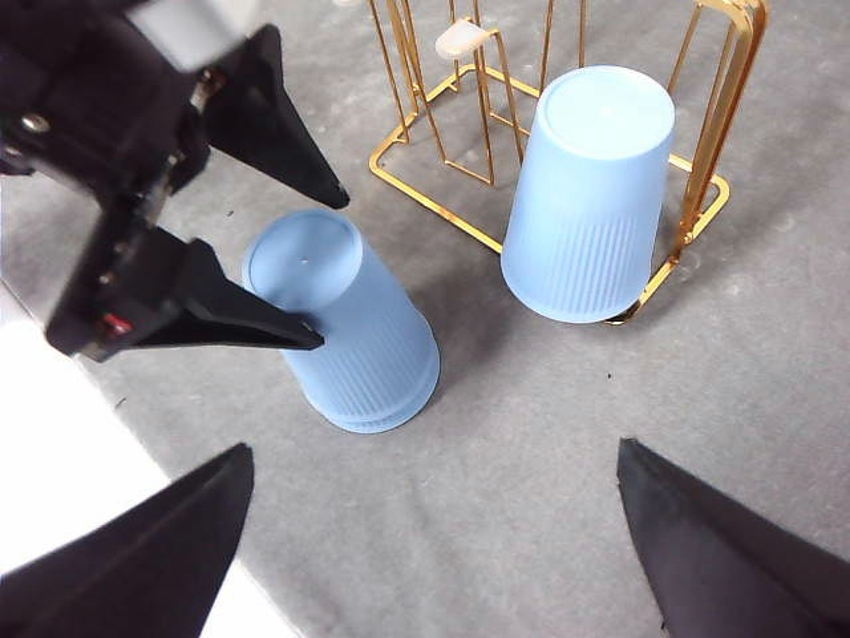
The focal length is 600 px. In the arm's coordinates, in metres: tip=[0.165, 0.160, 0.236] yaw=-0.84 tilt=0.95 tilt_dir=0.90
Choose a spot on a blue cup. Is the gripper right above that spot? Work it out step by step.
Blue cup: at (311, 265)
Going straight down, the gripper lands at: (528, 598)
Offset right in the image: about -0.074 m
Offset up in the image: about 0.118 m
Image right, in the arm's axes = (cos(yaw), sin(yaw)) = (cos(-0.84), sin(-0.84)) = (0.667, -0.745)
Image up, in the arm's axes = (-sin(yaw), cos(yaw)) = (0.745, 0.667)
Move = offset right * image right + offset up * image up = -0.074 * (0.667, -0.745) + 0.118 * (0.745, 0.667) = (0.039, 0.134) m
Target = tip + move = (0.165, 0.160) + (0.039, 0.134) = (0.204, 0.294) m
Length of the move = sqrt(0.039^2 + 0.134^2) = 0.140 m
Lined up (within 0.02 m)? 0.140 >= 0.02, so no
